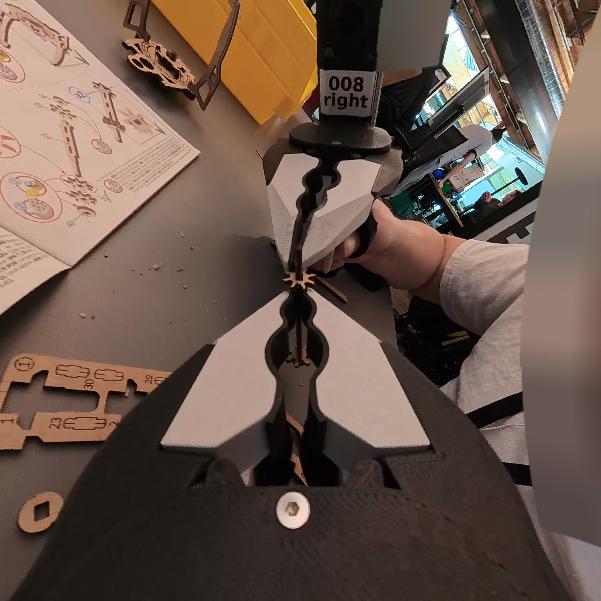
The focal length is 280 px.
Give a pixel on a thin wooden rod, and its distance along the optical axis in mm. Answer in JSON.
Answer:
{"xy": [298, 327], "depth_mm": 134}

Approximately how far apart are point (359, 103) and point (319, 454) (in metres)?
0.241

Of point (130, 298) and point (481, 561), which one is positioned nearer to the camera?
point (481, 561)

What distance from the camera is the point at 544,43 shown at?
4.381m

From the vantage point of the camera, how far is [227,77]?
0.337 meters

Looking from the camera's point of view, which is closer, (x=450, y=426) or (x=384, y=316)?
(x=450, y=426)

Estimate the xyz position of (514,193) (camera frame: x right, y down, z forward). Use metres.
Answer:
(3.508, -1.712, 4.717)

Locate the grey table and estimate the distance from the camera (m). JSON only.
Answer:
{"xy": [191, 305], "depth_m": 0.158}

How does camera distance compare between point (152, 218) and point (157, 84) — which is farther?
point (157, 84)

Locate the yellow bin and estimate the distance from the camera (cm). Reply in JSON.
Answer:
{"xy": [256, 43], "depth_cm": 30.9}

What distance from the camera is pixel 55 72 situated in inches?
6.68

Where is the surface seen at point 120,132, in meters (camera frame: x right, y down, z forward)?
(-0.113, -0.103, 0.183)

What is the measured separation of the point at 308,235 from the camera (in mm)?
135

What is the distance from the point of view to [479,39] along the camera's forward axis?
4.906 m

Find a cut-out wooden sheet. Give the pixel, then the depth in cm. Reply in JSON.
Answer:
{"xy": [56, 403], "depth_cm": 9.7}

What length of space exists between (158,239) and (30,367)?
0.298 feet

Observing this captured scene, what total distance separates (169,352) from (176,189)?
118 mm

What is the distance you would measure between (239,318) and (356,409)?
0.401 feet

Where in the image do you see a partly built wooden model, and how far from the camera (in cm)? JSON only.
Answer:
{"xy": [169, 61], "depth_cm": 23.3}

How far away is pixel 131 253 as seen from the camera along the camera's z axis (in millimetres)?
148

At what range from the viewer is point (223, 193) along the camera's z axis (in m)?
0.234

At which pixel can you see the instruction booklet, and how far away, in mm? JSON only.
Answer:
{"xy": [56, 141], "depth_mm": 146}

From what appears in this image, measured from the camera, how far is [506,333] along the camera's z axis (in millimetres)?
313
